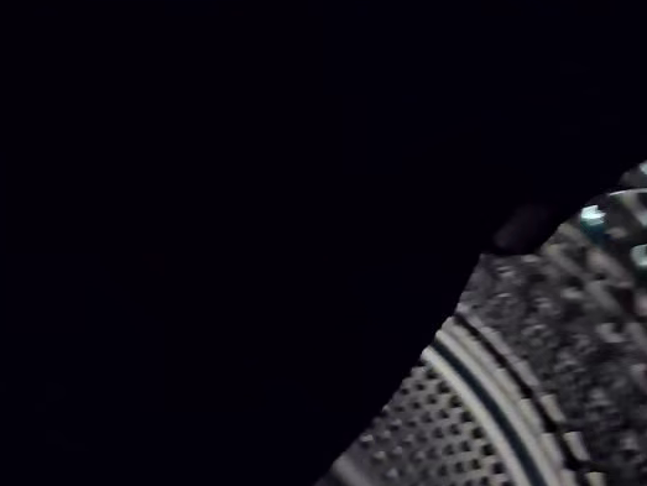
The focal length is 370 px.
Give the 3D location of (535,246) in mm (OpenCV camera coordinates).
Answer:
(62, 1, 108)

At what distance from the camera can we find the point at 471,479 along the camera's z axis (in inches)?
13.98

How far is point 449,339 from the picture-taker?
36.7cm

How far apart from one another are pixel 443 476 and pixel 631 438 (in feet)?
0.553

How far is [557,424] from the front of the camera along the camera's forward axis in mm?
317

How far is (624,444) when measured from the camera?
0.285 m

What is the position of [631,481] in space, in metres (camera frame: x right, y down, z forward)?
(0.243, 0.188, 0.285)

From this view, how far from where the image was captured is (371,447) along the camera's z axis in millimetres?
405

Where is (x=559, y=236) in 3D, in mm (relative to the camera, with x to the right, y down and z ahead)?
(172, -4, 268)

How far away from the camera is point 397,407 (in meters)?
0.392

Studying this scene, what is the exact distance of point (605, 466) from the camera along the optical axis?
0.297 meters

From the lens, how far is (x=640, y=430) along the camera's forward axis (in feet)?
0.905

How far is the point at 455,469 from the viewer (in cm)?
36.2
